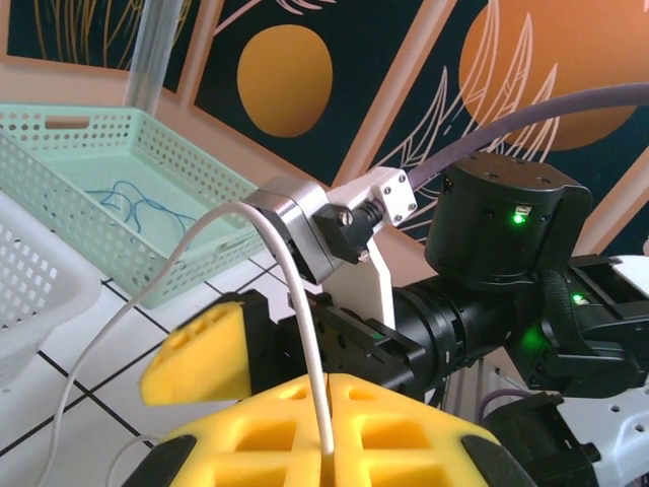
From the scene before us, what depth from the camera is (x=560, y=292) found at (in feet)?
0.69

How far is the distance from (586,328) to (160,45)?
77.9cm

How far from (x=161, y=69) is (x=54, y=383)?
0.61 m

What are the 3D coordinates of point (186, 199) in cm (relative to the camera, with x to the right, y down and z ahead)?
(-22.4, -7.6, 65.7)

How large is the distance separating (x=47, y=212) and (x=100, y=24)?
0.36 meters

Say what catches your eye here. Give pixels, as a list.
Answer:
- pale whitish cable (305, 316)

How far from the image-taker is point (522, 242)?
0.20 m

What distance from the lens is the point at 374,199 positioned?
16.5 centimetres

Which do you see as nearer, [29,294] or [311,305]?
[311,305]

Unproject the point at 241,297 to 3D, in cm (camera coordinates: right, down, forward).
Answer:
(-4.5, 2.9, 22.3)

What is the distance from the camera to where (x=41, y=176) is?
0.44m

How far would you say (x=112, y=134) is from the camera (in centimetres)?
65.0

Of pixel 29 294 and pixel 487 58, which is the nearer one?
pixel 29 294

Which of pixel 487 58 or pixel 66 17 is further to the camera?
pixel 66 17

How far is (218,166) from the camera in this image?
0.64 m

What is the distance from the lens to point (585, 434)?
0.980 ft

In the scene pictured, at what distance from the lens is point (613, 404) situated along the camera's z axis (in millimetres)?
304

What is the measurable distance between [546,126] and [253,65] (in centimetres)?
46.8
